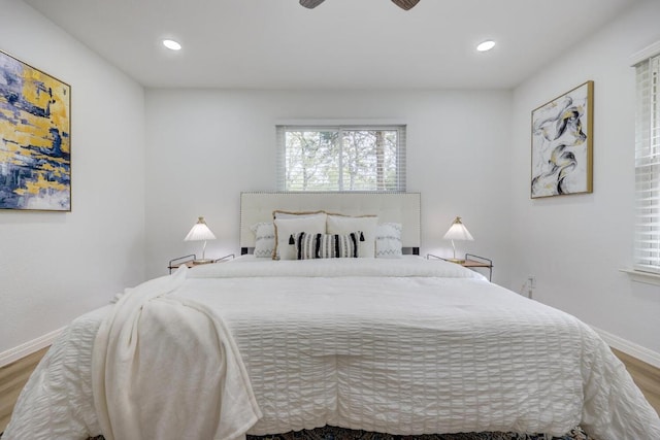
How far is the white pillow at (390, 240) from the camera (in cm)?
268.4
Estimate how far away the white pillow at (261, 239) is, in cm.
265.2
